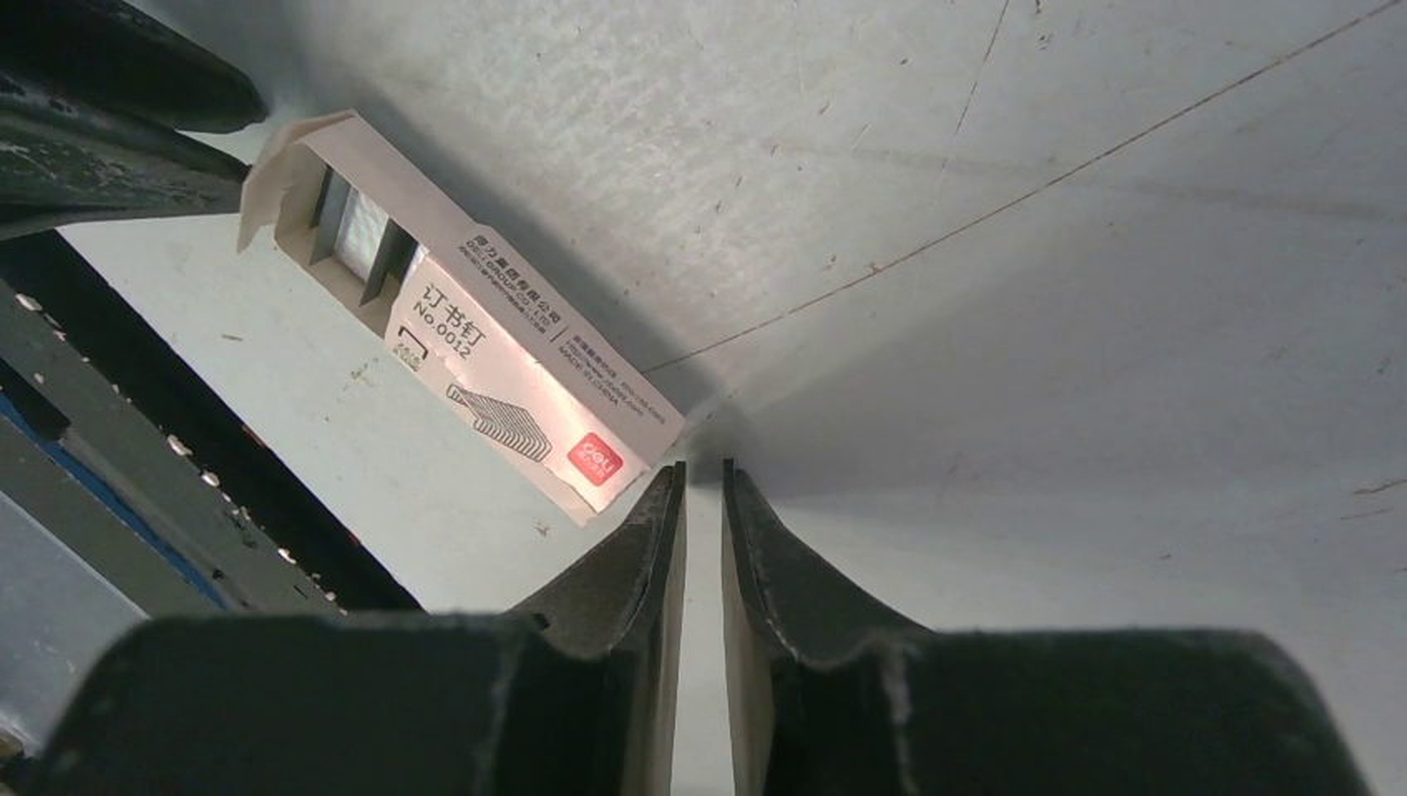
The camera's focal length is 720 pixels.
- how wide would u say the white box is
A) 10.6 centimetres B) 5.6 centimetres C) 1.6 centimetres D) 2.9 centimetres
- D
- How far back from the lens is the white box?
A) 12.4 centimetres B) 8.2 centimetres
- A
- What does the white box measure lengthwise?
A) 4.0 centimetres B) 18.5 centimetres C) 8.5 centimetres
- C
